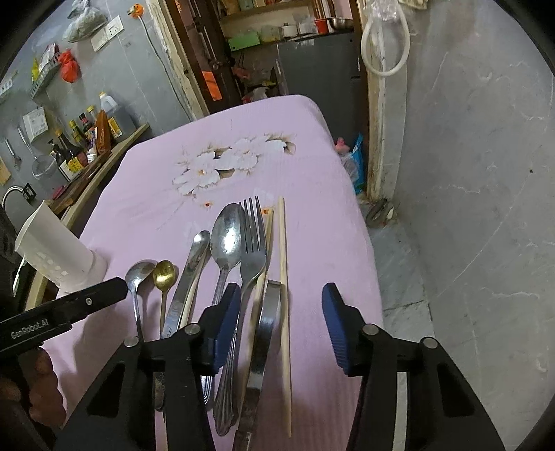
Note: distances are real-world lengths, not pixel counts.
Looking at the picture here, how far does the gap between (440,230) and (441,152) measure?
281 mm

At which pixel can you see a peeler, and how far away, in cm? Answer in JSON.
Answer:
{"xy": [267, 326], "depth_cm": 13.0}

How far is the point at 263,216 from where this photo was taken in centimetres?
19.4

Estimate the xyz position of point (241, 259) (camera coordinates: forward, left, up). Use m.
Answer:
(0.169, 0.030, -0.020)

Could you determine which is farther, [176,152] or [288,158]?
[176,152]

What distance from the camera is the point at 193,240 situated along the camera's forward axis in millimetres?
199

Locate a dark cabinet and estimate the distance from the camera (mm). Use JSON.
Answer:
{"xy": [312, 62], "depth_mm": 817}

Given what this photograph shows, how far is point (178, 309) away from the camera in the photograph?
15.3 centimetres

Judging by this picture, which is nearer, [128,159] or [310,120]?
[310,120]

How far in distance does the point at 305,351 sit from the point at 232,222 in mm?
116

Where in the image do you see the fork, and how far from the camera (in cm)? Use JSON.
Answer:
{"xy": [253, 246], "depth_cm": 16.8}

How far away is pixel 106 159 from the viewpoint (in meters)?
0.530

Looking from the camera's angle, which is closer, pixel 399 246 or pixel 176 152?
pixel 176 152

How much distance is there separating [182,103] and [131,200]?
0.603 metres

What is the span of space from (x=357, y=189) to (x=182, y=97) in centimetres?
101.0

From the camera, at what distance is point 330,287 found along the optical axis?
110 millimetres

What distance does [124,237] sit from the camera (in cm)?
23.8

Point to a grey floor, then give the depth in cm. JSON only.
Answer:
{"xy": [403, 277], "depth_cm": 82.8}

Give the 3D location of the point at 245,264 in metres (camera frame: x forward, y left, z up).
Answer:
(0.165, 0.026, -0.024)

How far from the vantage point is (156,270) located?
6.93 inches

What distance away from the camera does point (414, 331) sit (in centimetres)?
67.8
